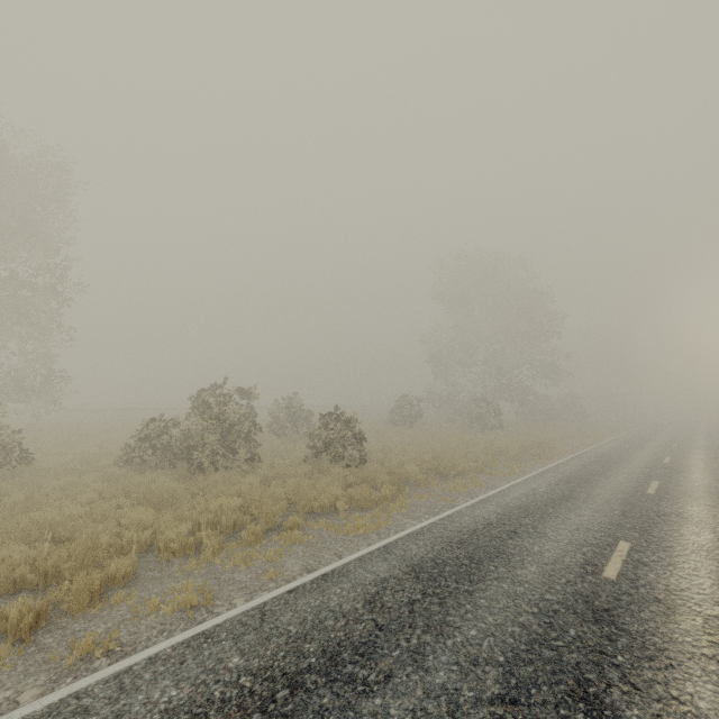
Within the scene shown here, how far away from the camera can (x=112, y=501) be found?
8.75 metres

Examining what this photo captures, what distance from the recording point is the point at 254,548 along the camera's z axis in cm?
727

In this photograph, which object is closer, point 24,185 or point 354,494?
point 354,494

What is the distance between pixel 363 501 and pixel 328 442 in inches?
201

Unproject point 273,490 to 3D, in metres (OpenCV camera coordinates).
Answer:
(-2.56, 3.90, 10.70)

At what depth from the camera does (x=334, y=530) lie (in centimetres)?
816

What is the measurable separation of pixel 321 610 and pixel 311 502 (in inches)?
178

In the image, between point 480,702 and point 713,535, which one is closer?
point 480,702

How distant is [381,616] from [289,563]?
2514 mm

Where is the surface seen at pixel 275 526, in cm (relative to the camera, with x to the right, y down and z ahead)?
(-198, 394, 849)

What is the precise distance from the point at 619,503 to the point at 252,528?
384 inches

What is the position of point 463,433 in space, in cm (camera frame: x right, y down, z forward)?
(763, 541, 2641)

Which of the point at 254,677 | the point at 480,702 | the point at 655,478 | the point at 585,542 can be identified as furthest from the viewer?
the point at 655,478

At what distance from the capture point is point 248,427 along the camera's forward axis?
1392cm

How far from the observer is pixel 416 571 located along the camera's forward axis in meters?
6.05

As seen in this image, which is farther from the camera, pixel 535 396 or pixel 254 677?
pixel 535 396

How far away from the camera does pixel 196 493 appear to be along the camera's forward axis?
1075 cm

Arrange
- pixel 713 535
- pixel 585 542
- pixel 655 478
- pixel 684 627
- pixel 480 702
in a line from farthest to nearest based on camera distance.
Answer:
pixel 655 478 → pixel 713 535 → pixel 585 542 → pixel 684 627 → pixel 480 702

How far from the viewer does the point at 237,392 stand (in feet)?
54.4

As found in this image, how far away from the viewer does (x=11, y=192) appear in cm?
2045

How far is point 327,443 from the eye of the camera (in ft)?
48.3
